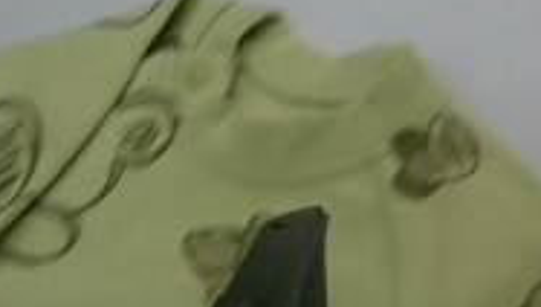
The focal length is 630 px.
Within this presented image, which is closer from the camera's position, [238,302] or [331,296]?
[238,302]

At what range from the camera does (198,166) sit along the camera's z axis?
203mm

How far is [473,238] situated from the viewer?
0.16 m

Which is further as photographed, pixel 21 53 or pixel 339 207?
pixel 21 53

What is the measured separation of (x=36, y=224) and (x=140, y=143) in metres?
0.04

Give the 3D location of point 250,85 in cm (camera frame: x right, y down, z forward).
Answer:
(-0.6, -2.2, 22.0)

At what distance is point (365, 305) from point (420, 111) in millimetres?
67

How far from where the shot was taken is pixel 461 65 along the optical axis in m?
0.21

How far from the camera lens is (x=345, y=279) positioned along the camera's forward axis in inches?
6.51

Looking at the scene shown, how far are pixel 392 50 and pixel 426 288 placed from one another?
91 millimetres

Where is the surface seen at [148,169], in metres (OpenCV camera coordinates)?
(-0.036, 0.006, 0.206)

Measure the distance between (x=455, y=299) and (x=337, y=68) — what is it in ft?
0.31

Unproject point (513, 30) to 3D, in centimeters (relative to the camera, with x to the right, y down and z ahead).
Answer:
(8.7, -4.5, 22.0)

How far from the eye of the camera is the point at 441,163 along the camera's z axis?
0.596ft

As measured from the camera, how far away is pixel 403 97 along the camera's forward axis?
0.655ft

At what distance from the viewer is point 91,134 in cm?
22.2

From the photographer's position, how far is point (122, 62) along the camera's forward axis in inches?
9.71

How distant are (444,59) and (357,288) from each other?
0.10 m

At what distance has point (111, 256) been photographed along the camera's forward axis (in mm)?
190

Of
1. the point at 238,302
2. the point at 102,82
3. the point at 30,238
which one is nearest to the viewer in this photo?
the point at 238,302

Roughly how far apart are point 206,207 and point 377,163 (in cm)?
5.2

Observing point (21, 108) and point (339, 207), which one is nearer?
point (339, 207)

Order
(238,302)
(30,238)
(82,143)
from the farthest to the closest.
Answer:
(82,143)
(30,238)
(238,302)
